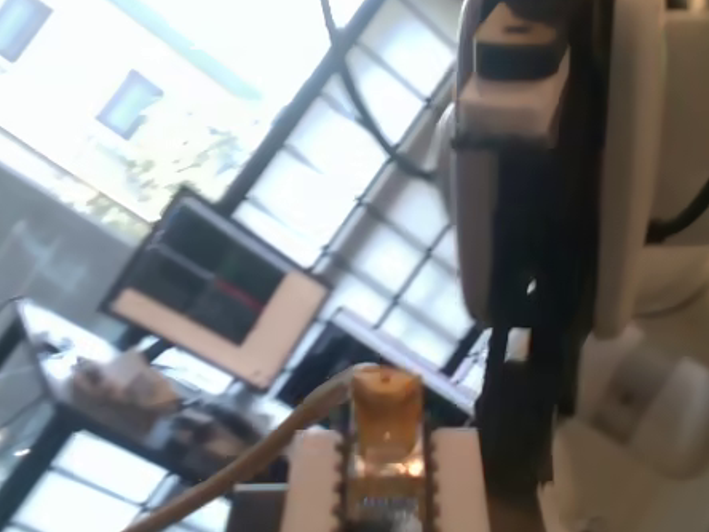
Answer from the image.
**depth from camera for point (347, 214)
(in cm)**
284.5

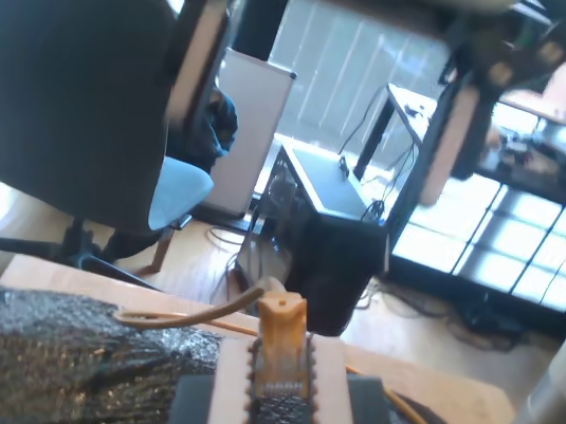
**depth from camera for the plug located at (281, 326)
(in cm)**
13.2

